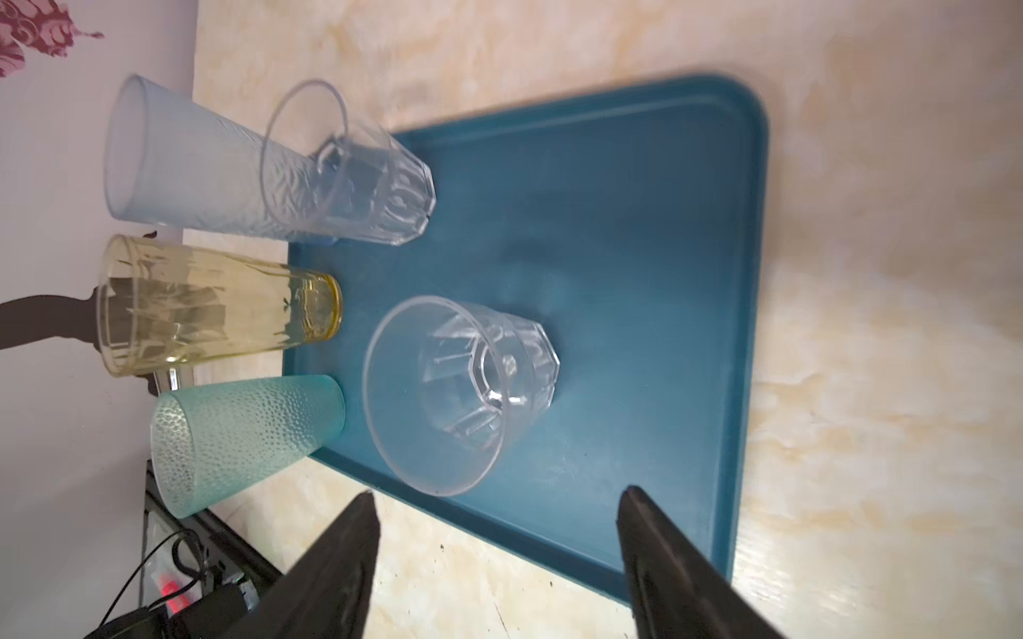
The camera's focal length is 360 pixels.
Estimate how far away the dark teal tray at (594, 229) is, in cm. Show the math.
Actual size ≈ 27.3 cm
Opposite edges: (505, 547), (534, 106)
Size in the image = √((534 - 505)² + (547 - 106)²) = 442 px
Depth = focal length · actual size / size in the image = 360 · 27.3 / 442 = 22.2 cm
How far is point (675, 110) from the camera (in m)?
0.20
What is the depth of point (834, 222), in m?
0.17
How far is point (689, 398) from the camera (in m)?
0.19
